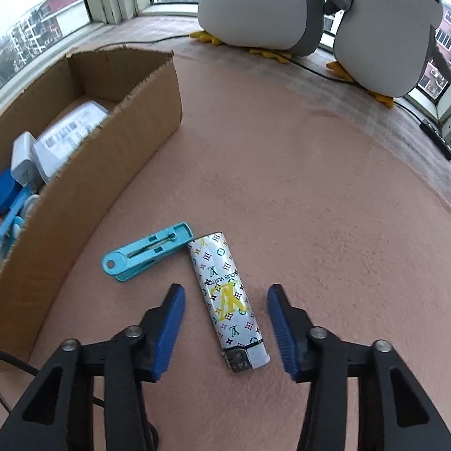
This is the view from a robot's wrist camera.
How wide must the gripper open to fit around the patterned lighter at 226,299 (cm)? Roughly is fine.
2 centimeters
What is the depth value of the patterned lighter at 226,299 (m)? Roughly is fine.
0.12 meters
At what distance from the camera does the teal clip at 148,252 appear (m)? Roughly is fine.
0.12 meters
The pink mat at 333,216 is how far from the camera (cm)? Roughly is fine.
15 centimeters
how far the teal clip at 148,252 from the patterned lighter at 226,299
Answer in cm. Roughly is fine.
5 centimeters
